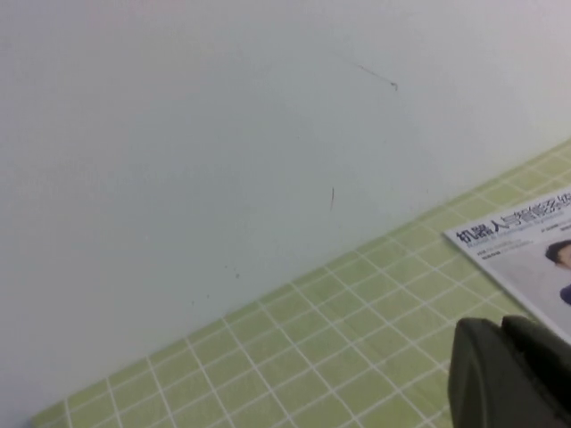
How far from the camera would you say the surface at 369,90 is?
=> 24.7 inches
How far does the camera sit from the surface at 547,149?
=> 31.8 inches
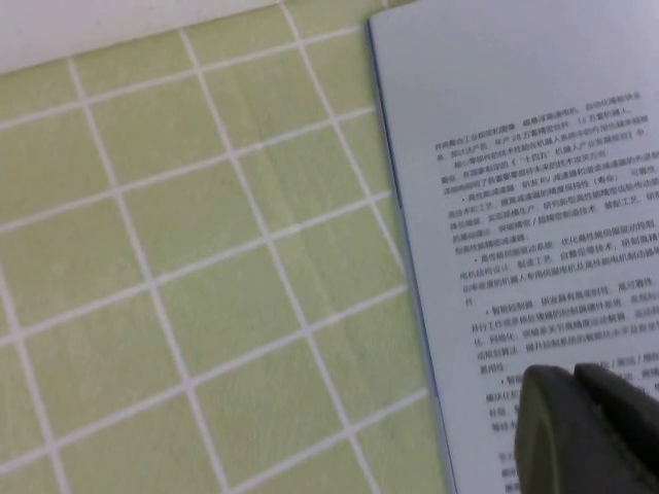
How far from the camera would you say the surface at 405,457 is?
=> 9.8 inches
How far does the camera sit from the surface at 325,472?
=> 9.5 inches
